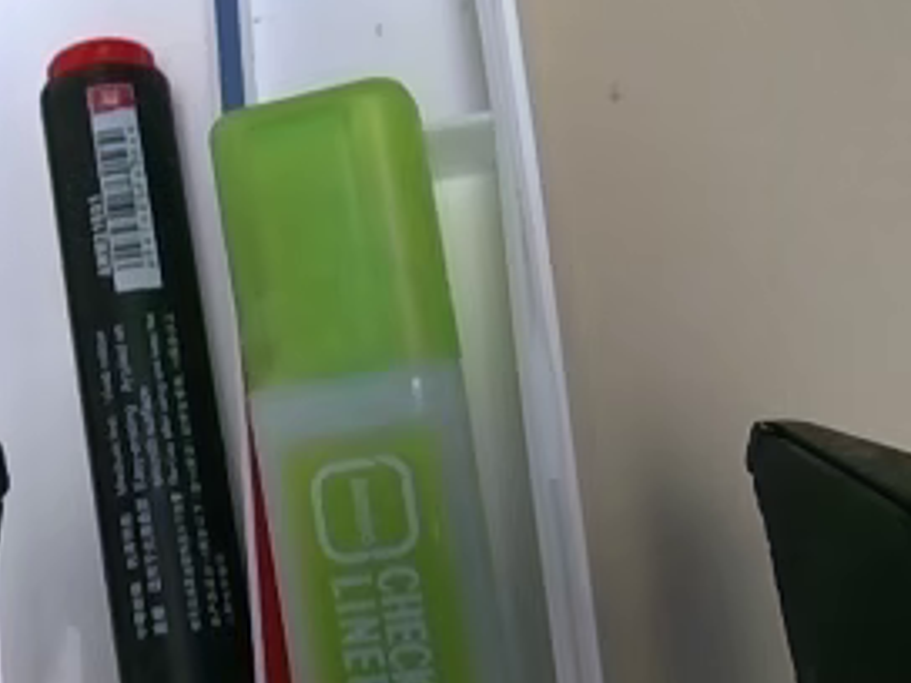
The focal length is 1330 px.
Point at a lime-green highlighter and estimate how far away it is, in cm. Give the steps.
Position in the image: (323, 175)
Edge pixels: (277, 557), (483, 529)
Size in pixels = √((483 − 277)² + (557 − 529)²) = 208 px
Physical size ≈ 2.4 cm
Depth = focal length × physical size / size in pixels = 1330 × 2.4 / 208 = 15.3 cm
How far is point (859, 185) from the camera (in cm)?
16.5
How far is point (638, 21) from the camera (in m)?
0.178
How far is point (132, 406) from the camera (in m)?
0.170
